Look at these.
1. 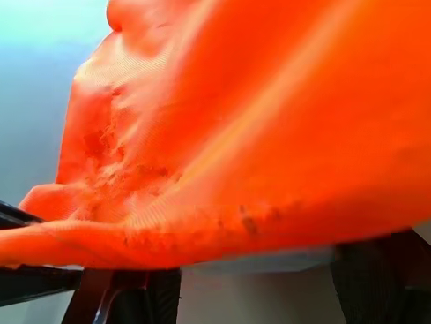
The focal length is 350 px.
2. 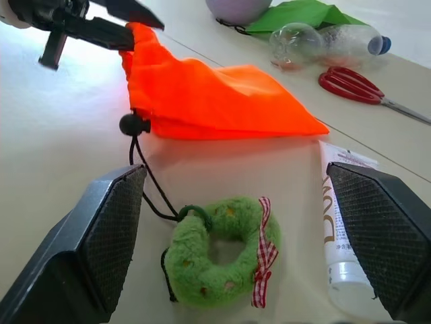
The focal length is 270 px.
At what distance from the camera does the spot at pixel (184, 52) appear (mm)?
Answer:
384 mm
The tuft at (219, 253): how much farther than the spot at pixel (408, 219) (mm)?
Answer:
101 mm
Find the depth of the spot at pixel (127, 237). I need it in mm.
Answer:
79 mm
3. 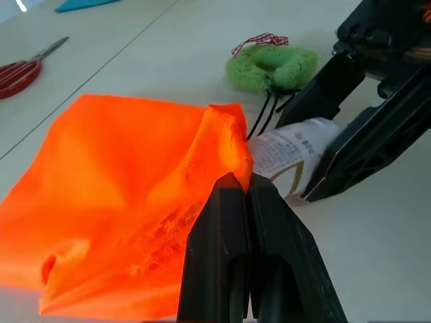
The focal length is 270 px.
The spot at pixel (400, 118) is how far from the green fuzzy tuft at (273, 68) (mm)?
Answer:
147 mm
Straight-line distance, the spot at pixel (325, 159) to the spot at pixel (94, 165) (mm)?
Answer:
126 mm
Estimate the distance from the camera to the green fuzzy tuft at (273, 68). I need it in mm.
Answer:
235 mm
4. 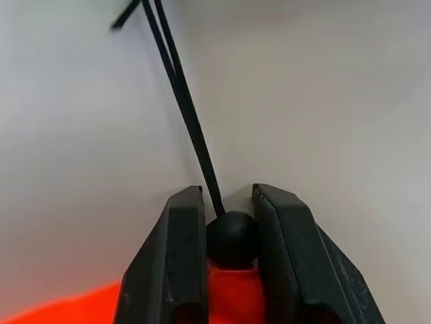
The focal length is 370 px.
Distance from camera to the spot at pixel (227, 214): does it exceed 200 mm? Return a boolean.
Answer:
False
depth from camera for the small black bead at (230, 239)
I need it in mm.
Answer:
94 mm
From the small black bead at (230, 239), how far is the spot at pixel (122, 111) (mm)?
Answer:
50 mm
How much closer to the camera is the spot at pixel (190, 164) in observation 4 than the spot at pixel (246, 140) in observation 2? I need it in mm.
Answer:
139 mm
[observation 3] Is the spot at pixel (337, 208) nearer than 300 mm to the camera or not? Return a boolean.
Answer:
True
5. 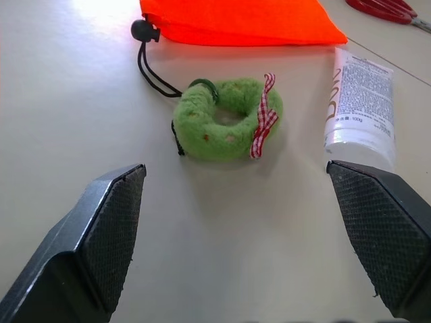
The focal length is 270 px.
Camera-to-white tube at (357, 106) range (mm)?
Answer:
173 mm
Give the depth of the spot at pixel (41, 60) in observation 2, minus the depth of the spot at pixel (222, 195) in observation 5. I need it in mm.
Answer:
85 mm
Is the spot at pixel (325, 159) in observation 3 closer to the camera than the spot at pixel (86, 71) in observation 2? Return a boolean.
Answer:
True
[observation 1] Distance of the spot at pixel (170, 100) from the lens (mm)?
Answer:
72 mm
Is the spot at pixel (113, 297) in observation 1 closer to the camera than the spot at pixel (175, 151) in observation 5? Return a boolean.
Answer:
True
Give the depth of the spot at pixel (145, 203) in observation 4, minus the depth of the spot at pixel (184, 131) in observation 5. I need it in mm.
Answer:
-38 mm
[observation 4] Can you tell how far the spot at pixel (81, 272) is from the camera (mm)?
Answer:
100 mm
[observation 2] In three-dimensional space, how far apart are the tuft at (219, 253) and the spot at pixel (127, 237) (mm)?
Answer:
94 mm
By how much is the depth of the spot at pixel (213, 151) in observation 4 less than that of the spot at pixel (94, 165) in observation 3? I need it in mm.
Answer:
47 mm
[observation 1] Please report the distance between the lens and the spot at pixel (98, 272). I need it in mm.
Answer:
66 mm
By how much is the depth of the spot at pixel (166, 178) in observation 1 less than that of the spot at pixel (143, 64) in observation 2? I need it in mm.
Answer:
133 mm
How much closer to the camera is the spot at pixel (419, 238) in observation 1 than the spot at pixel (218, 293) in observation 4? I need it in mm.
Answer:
23 mm
